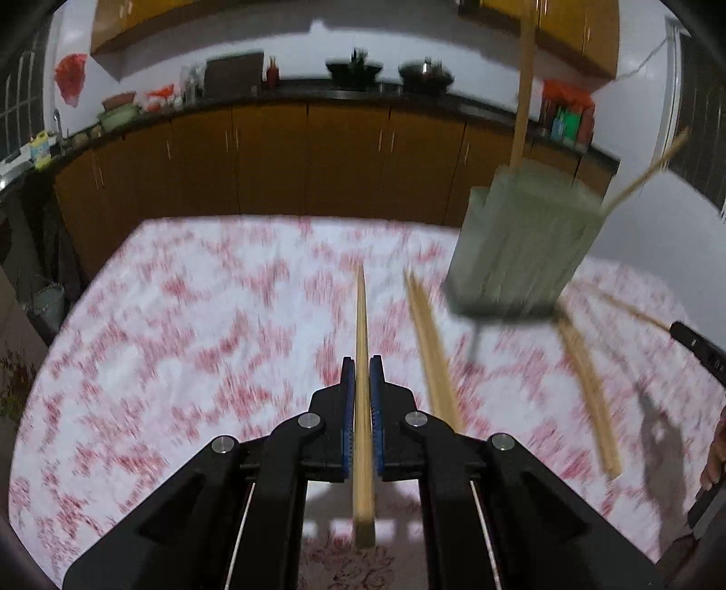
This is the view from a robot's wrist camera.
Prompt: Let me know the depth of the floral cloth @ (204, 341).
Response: around 0.209 meters

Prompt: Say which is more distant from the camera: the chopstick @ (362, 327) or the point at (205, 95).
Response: the point at (205, 95)

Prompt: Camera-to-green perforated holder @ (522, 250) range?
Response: around 0.205 meters

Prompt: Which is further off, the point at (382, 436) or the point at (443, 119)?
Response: the point at (443, 119)

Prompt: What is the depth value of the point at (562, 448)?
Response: around 0.160 meters

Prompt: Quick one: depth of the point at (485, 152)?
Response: around 1.207 meters

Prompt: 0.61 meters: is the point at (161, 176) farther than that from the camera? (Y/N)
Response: Y

